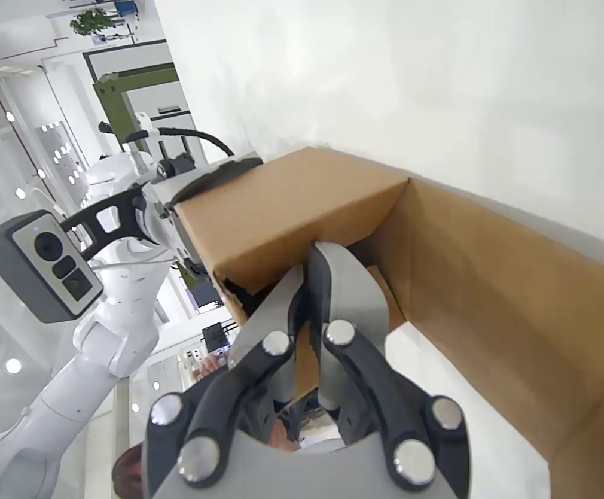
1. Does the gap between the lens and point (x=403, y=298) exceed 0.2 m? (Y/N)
N
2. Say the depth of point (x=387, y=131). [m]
0.113 m
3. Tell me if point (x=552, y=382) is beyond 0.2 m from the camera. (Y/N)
N
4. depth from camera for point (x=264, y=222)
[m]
0.111 m
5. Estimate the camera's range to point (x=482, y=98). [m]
0.074 m
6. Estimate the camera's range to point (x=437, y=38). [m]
0.079 m
